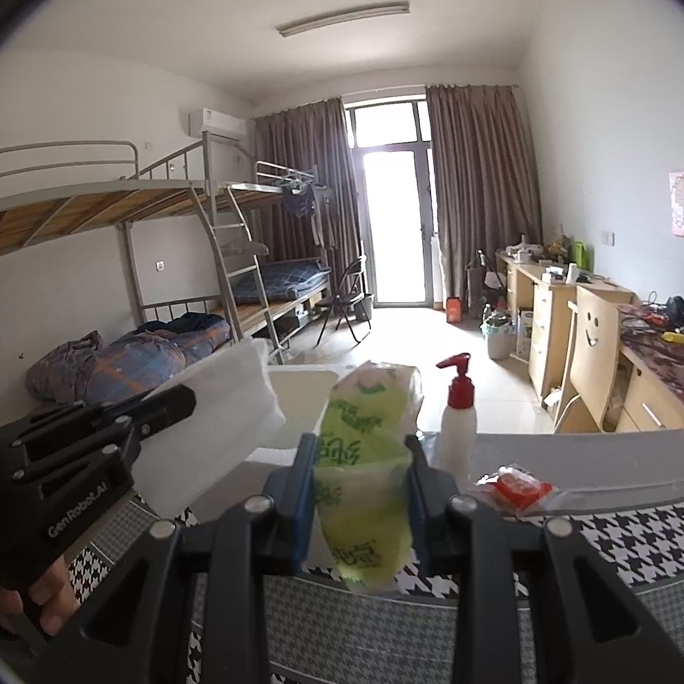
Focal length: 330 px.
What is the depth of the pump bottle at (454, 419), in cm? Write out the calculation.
Actual span ≈ 3.6 cm
Edges: (441, 419), (477, 421)
Apparent span = √((477 - 441)² + (421 - 419)²) = 36 px
Distance from the camera = focal length × actual span / apparent span = 330 × 3.6 / 36 = 33.0 cm
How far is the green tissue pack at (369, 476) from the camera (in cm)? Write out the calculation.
Actual span ≈ 2.9 cm
Edges: (312, 472), (408, 479)
Apparent span = √((408 - 312)² + (479 - 472)²) = 96 px
Distance from the camera = focal length × actual span / apparent span = 330 × 2.9 / 96 = 10.0 cm
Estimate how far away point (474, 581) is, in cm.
5.0
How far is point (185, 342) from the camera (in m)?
1.586
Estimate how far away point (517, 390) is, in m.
1.978
